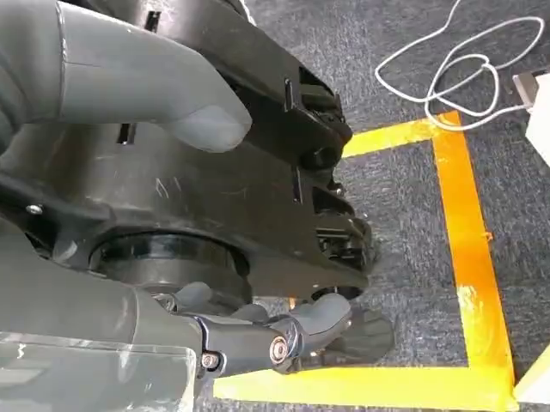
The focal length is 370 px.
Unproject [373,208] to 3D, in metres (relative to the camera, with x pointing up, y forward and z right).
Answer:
(-0.004, 0.780, 0.201)

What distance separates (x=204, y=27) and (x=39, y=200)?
0.22m

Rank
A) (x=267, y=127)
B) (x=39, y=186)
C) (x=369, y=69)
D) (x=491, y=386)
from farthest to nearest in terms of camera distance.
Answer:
1. (x=369, y=69)
2. (x=491, y=386)
3. (x=267, y=127)
4. (x=39, y=186)

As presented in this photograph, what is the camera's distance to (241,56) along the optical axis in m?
0.34

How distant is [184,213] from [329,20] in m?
1.07

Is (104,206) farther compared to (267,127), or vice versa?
(267,127)

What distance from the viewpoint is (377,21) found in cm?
103.3

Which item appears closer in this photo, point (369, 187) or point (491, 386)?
point (491, 386)

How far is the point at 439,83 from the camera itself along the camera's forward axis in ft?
2.82

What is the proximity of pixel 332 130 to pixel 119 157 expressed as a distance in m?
0.25

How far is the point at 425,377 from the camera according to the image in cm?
60.8

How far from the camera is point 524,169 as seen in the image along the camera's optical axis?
703mm

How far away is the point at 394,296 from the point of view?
68.3cm

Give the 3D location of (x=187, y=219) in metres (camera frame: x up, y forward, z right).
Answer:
(-0.008, 0.224, -0.053)

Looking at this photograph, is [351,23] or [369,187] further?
[351,23]

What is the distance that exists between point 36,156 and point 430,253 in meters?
0.66

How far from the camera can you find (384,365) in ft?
2.09

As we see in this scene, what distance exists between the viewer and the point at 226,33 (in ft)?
1.13

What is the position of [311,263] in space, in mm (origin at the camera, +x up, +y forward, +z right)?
(-44, 285, 27)

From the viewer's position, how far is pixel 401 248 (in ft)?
2.36

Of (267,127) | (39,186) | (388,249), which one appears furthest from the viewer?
(388,249)

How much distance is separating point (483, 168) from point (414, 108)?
8.22 inches

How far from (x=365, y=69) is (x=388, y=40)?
104mm
